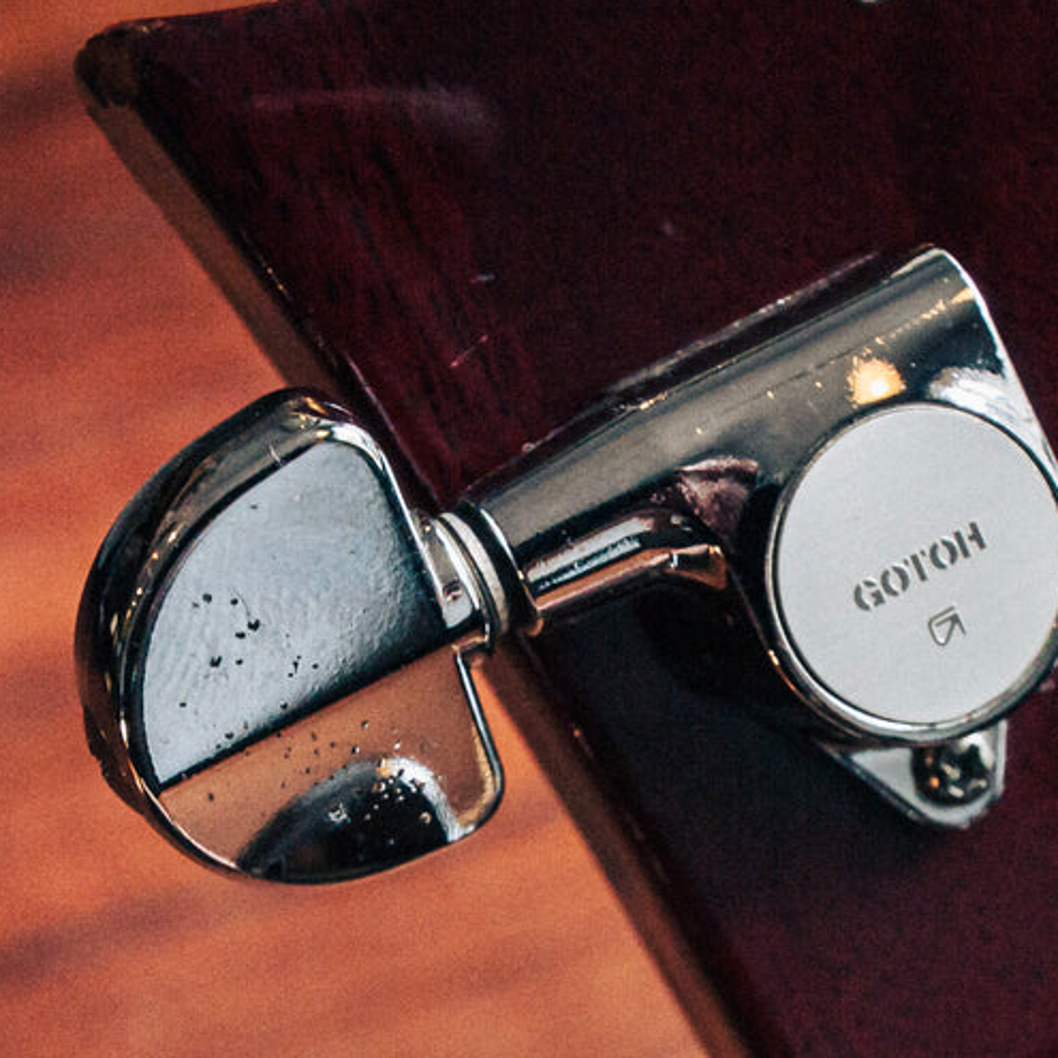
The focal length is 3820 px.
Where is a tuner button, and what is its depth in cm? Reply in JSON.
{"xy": [289, 652], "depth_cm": 16.3}
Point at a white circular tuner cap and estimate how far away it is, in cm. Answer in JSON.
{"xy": [922, 571], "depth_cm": 17.3}
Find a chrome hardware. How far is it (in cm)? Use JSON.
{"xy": [663, 481], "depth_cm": 17.0}
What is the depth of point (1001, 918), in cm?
18.9
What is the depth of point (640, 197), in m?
0.18
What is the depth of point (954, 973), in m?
0.19
